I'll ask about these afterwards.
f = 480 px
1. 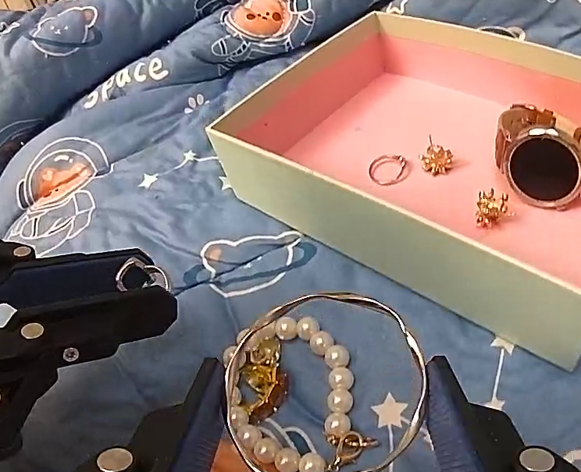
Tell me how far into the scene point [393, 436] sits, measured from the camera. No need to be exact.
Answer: approximately 160 millimetres
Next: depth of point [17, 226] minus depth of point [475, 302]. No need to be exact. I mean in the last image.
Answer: approximately 120 millimetres
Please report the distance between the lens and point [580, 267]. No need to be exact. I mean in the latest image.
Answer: approximately 184 millimetres
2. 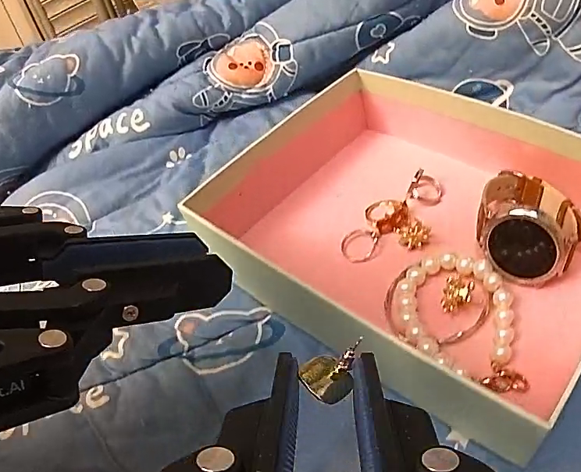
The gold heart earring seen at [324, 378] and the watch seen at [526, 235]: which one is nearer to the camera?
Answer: the gold heart earring
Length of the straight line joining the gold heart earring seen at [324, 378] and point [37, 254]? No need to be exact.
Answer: approximately 102 millimetres
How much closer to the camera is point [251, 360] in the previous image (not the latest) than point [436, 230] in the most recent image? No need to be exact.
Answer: 55 millimetres
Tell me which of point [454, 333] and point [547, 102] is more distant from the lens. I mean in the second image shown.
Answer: point [547, 102]
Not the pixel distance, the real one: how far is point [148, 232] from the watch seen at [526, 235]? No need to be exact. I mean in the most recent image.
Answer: approximately 220 millimetres
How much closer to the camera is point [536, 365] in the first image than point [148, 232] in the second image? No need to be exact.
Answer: 136 millimetres
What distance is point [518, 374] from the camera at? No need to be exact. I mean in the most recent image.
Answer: approximately 182 millimetres
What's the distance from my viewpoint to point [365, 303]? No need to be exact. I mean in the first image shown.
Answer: approximately 202 millimetres
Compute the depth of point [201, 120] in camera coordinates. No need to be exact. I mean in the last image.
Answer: approximately 360 millimetres
